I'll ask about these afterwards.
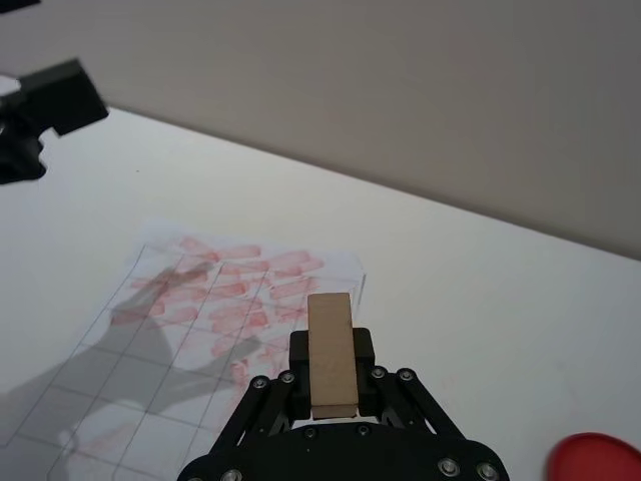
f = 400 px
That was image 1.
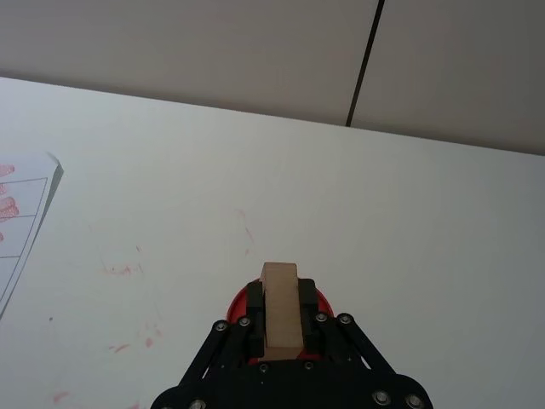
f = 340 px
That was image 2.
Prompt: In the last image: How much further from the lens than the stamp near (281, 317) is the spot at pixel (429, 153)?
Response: 5.5 inches

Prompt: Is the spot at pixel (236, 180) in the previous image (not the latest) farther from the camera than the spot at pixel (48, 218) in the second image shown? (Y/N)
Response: Y

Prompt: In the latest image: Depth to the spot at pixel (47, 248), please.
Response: 9.1 inches

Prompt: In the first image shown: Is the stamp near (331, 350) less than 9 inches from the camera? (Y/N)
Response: Y

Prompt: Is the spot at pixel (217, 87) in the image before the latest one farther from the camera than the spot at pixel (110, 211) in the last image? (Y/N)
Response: Y

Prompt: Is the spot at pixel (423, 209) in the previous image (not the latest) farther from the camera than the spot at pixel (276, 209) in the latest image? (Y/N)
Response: Y

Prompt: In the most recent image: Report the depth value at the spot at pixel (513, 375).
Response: 7.6 inches

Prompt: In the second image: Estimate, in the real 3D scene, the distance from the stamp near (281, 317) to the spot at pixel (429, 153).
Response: 8.5 inches

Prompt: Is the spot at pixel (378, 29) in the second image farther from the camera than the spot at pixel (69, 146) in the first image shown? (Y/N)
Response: N

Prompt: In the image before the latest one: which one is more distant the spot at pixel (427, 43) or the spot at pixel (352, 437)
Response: The spot at pixel (427, 43)

